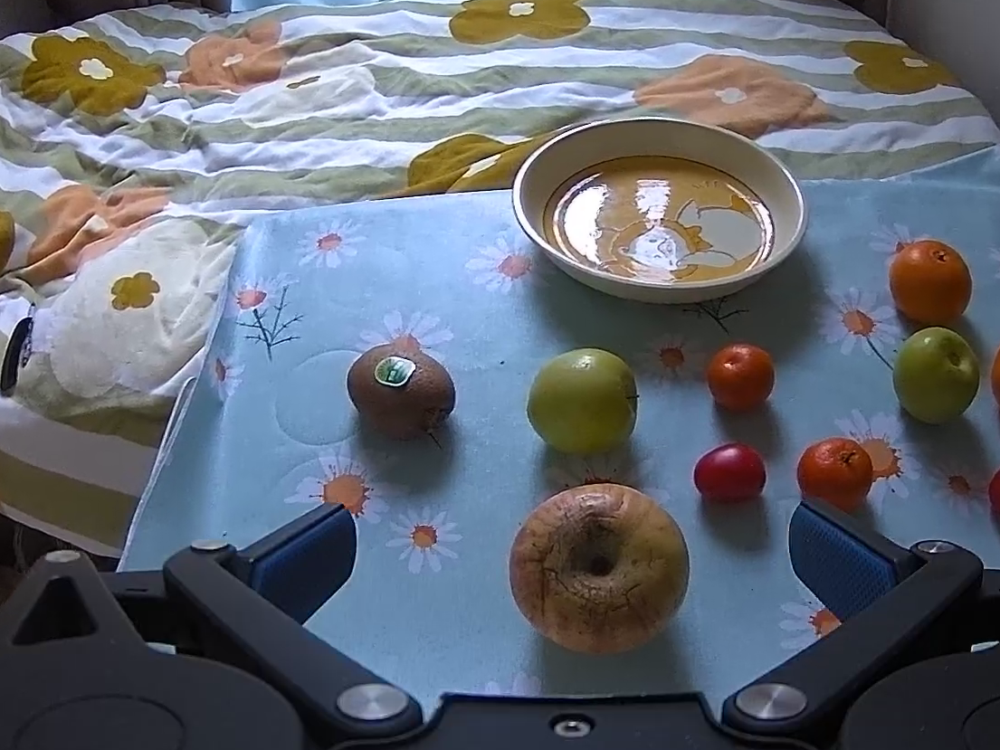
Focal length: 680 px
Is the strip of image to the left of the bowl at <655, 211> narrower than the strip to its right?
No
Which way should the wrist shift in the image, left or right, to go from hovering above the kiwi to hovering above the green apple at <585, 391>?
Right
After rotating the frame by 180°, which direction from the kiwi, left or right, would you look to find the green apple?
Left
